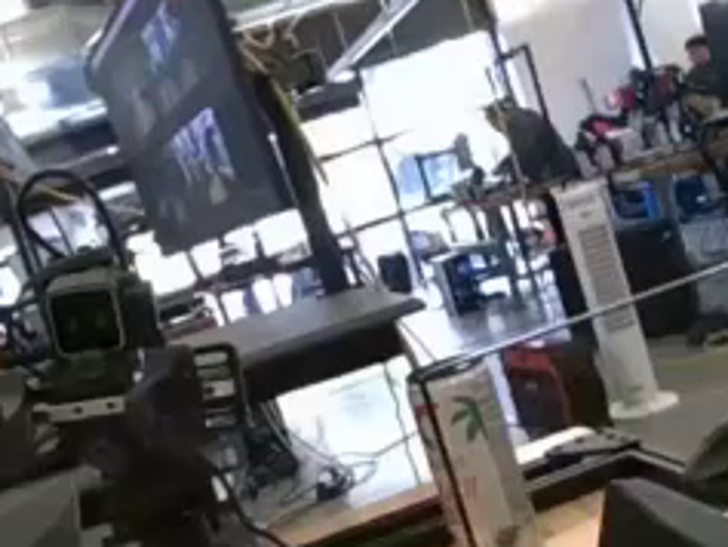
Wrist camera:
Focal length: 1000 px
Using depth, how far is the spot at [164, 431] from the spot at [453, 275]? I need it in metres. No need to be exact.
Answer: I get 4.6 m.
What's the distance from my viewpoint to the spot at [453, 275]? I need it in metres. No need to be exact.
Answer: 5.2 m from the camera.
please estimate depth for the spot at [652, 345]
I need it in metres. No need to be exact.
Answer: 4.9 m from the camera.
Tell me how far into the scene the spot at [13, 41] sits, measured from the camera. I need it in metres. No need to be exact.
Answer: Estimated at 4.9 m.
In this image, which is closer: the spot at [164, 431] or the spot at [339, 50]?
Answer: The closer one is the spot at [164, 431].
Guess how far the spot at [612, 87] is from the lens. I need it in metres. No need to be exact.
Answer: Maybe 5.5 m.
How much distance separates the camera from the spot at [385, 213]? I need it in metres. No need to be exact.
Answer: Approximately 5.2 m.
